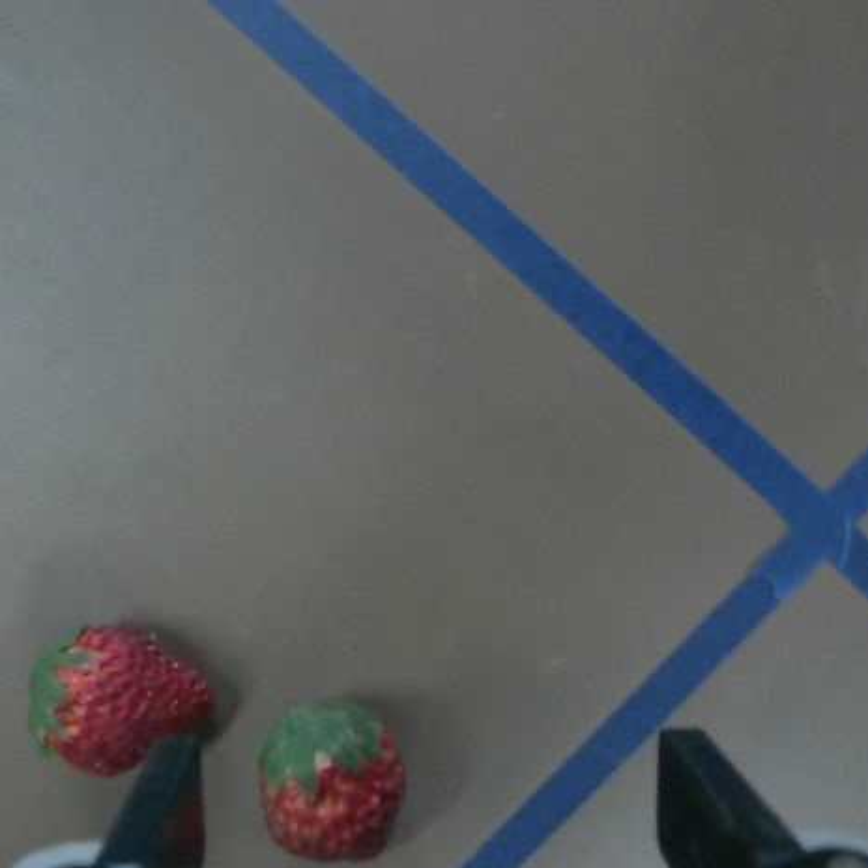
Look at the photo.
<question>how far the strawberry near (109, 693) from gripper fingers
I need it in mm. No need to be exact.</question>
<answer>67 mm</answer>
